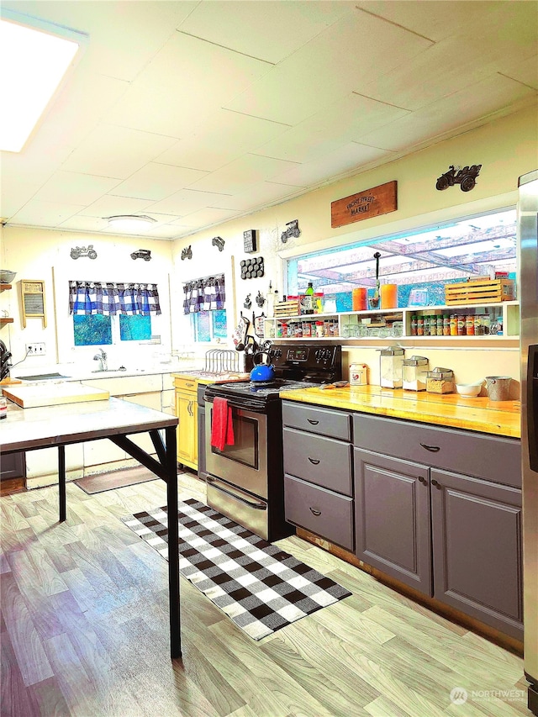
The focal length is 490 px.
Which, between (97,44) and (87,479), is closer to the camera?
(97,44)

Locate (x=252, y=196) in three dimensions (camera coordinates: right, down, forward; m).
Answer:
(-0.14, -1.35, 4.09)

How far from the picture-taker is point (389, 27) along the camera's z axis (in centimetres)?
183

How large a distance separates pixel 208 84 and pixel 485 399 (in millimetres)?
2115

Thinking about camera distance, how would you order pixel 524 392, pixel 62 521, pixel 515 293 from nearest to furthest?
1. pixel 524 392
2. pixel 515 293
3. pixel 62 521

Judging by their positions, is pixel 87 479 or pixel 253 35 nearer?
pixel 253 35

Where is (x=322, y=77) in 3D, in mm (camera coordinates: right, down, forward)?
(238, -1250, 2186)

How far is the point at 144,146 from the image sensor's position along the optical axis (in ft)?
9.58

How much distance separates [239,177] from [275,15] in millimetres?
1864

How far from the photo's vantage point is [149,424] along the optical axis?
204 centimetres

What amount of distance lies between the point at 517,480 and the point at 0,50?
2583 millimetres

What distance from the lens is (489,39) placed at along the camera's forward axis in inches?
76.5

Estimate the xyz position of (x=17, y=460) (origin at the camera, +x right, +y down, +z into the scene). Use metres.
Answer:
(-2.22, 0.90, 4.32)

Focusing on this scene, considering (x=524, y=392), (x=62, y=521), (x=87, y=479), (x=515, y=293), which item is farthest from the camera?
(x=87, y=479)

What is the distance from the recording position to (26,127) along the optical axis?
2.52 meters

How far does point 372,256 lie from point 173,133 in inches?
63.6

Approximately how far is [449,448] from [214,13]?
1956 mm

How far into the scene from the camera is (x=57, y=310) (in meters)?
5.19

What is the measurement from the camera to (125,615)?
2.39 meters

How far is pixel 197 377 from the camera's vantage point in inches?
171

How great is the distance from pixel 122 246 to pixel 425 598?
471 centimetres

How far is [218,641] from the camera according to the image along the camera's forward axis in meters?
2.19

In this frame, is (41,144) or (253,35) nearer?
(253,35)
